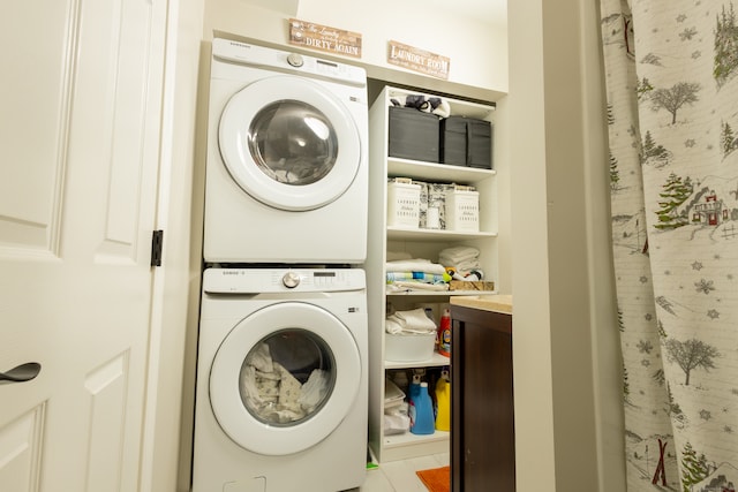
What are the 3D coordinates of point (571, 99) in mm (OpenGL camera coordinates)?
(382, 276, -603)

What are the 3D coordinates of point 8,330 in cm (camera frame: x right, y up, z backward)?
(-37, -9, -33)

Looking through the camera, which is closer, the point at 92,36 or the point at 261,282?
the point at 92,36

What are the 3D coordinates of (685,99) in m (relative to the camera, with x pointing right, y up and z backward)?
(0.49, 0.23, -0.50)

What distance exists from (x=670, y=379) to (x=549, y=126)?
17.9 inches

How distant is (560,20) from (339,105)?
3.03ft

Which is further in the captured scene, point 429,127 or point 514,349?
point 429,127

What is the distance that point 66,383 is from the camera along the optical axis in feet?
1.46

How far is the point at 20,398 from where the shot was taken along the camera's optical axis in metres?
0.35

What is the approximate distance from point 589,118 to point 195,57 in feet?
4.29

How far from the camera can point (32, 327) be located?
14.3 inches

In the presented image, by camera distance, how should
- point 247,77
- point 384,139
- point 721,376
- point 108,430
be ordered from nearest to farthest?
point 721,376
point 108,430
point 247,77
point 384,139

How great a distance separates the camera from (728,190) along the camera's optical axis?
44cm

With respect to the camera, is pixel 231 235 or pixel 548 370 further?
pixel 231 235

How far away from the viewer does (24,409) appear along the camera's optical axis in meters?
0.36

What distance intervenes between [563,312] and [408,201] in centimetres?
121

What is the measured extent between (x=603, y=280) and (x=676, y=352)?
0.15 metres

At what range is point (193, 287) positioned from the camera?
4.18ft

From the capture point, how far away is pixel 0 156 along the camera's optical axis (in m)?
0.31

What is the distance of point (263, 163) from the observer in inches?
52.3

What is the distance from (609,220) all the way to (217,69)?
1396 mm

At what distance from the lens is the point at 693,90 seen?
0.49 meters

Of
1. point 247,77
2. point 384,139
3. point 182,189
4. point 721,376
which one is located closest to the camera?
point 721,376
